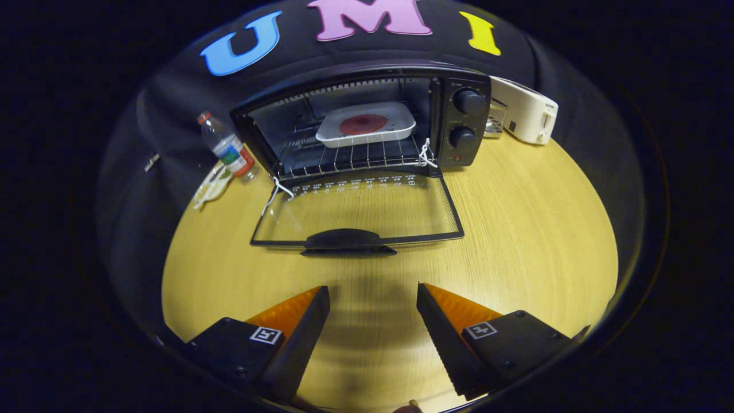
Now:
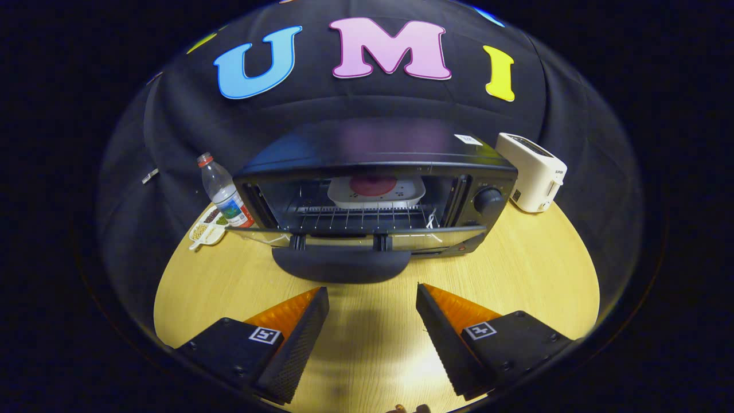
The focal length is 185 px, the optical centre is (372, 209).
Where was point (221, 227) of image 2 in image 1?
[223, 181]
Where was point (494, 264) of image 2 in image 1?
[493, 194]
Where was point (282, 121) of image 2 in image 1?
[272, 85]
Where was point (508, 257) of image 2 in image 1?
[509, 190]
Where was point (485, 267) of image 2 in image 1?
[484, 196]
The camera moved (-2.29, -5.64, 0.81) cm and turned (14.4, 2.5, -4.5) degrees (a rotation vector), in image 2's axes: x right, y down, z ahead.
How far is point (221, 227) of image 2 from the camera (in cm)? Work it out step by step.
Same point in image 1: (223, 181)
Lens distortion: too large to triangulate
Depth by eye: about 32.4 cm
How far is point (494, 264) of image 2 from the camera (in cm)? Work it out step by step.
Same point in image 1: (493, 194)
Lens distortion: too large to triangulate
Depth by eye: about 25.4 cm
